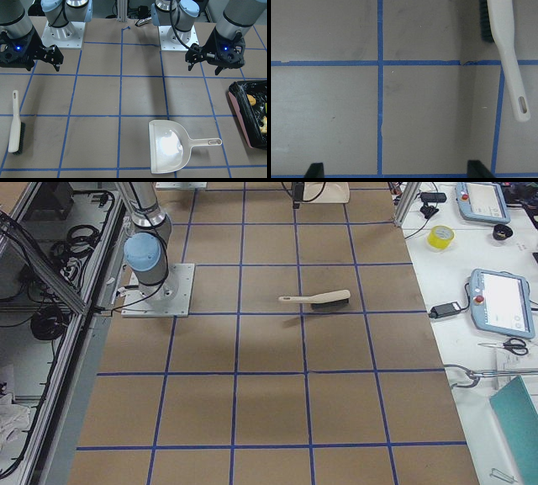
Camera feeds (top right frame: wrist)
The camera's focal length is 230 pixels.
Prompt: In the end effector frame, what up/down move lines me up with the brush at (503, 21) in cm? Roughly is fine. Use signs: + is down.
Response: -14

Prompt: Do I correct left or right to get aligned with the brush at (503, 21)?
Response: right

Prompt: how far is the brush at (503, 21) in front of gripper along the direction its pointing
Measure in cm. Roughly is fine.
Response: 24

